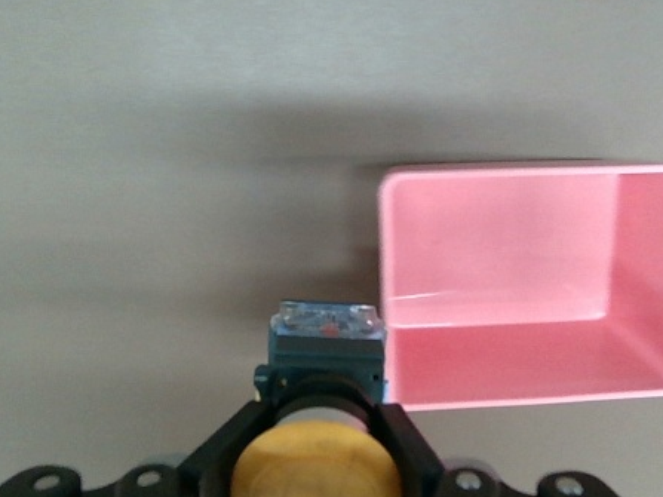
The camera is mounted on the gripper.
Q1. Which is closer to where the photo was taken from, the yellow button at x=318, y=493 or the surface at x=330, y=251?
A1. yellow button at x=318, y=493

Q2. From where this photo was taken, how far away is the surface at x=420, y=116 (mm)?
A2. 296

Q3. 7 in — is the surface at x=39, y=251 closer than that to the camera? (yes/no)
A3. no

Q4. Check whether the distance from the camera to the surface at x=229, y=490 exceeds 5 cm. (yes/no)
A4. yes

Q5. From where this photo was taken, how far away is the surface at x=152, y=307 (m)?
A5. 0.321

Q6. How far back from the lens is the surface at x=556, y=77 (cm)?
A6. 29.1

